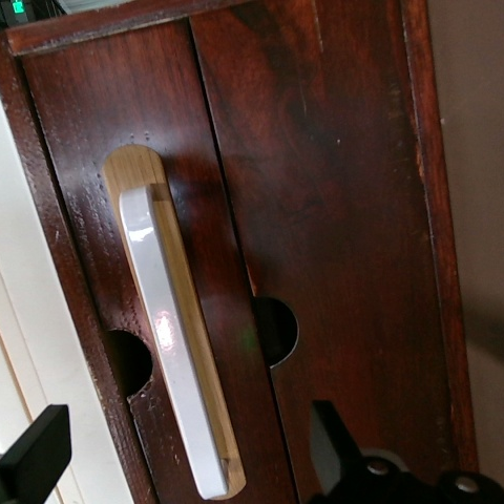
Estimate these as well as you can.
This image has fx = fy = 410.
gripper tip distance to the white loop handle at (167,340) ... 3.0 centimetres.
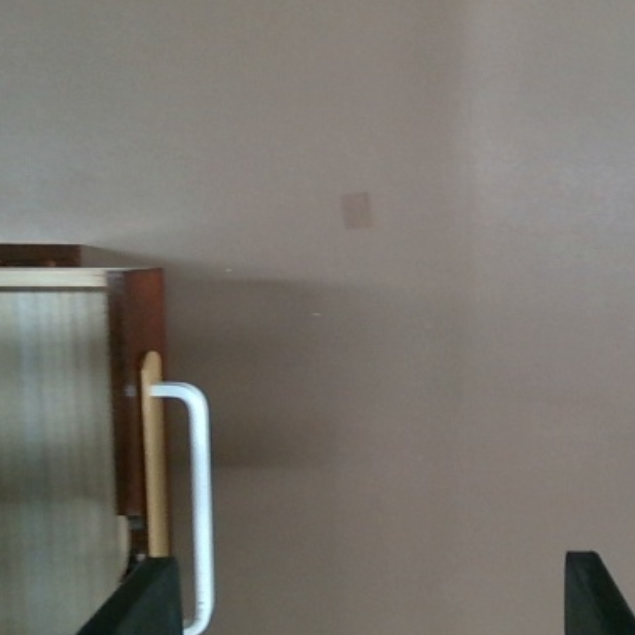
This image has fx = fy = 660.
gripper tip distance to the drawer at (24,467) ... 35.9 centimetres.
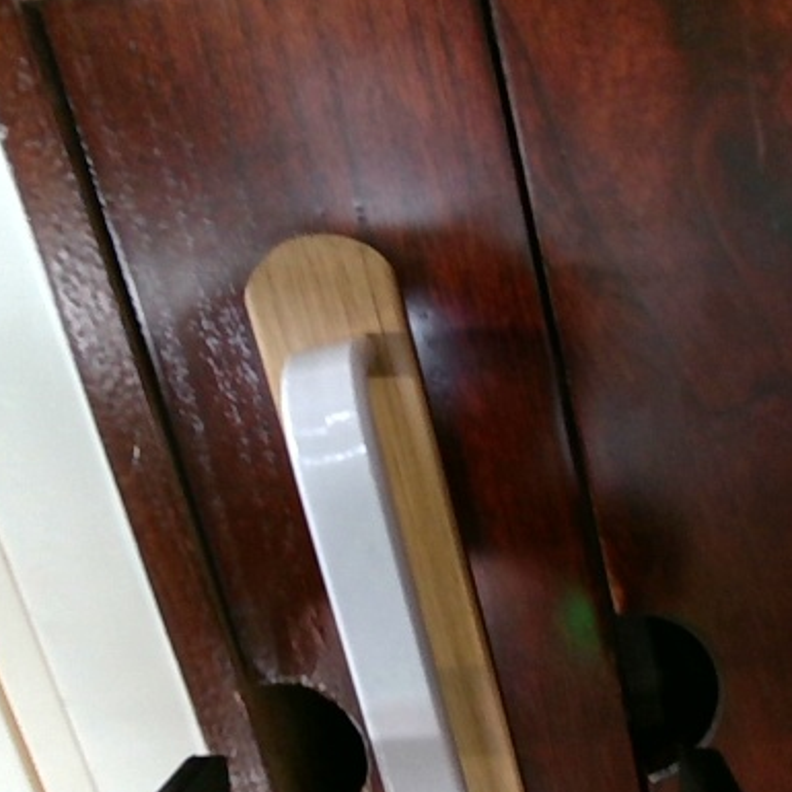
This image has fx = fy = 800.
gripper tip distance to the handle at (367,649) ... 3.3 centimetres.
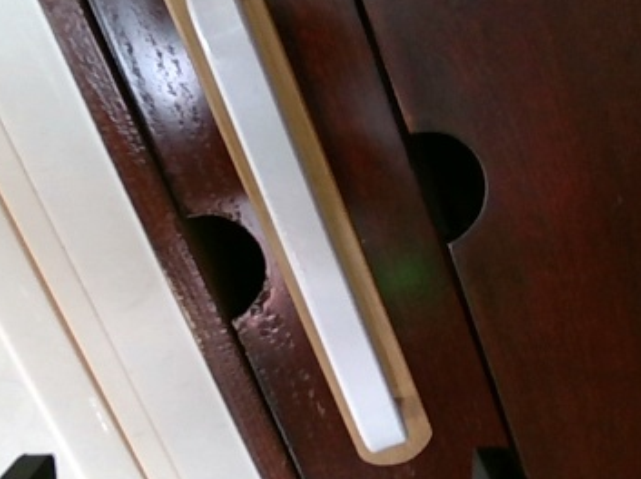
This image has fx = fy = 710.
gripper tip distance to the white loop handle at (289,227) ... 6.6 centimetres.
